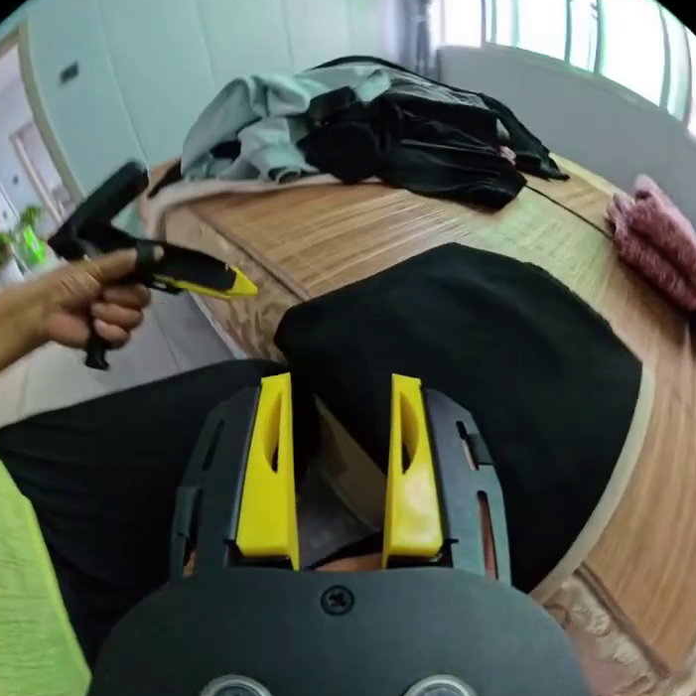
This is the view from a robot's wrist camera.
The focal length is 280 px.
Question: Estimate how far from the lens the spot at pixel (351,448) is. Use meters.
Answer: Roughly 0.251 meters

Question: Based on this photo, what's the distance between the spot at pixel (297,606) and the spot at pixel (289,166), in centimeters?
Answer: Roughly 63.4 centimeters

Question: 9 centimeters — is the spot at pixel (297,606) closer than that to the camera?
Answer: Yes

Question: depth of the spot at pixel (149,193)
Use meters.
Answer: Roughly 0.665 meters

